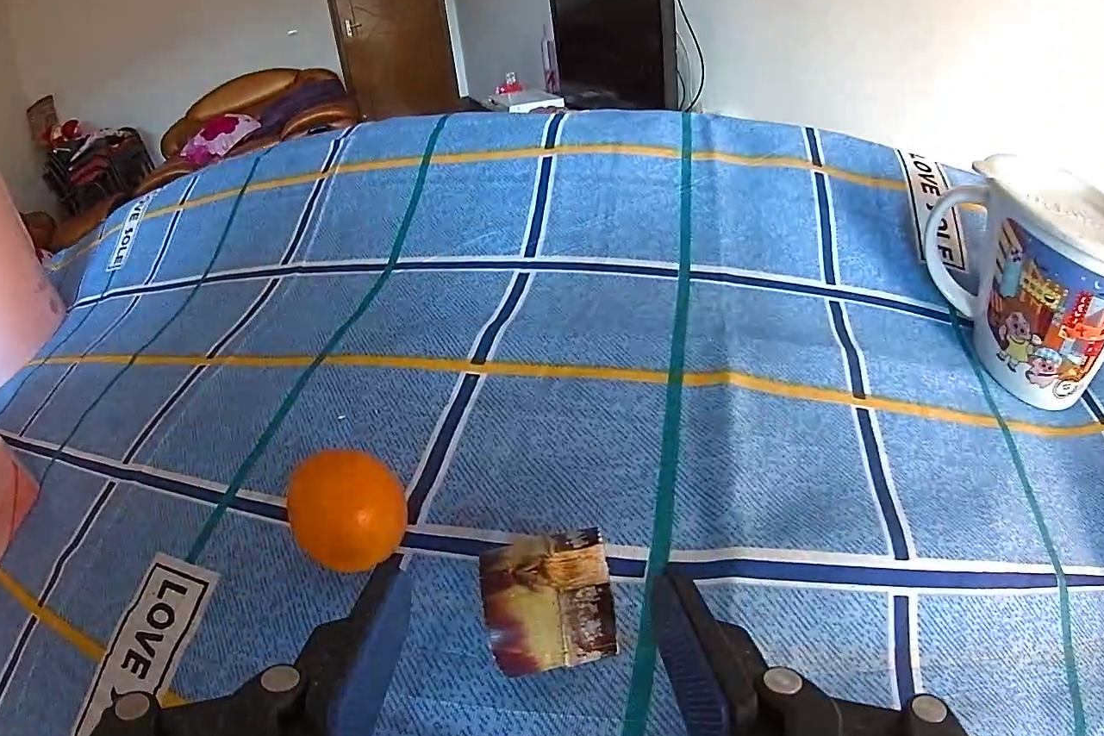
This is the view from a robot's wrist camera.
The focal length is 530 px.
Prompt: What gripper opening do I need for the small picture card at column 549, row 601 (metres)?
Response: About 0.03 m

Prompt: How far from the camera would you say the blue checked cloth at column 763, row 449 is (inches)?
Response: About 7 in

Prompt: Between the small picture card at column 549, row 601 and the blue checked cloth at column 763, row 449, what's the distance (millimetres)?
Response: About 97 mm

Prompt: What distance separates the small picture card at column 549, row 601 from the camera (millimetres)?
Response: About 112 mm

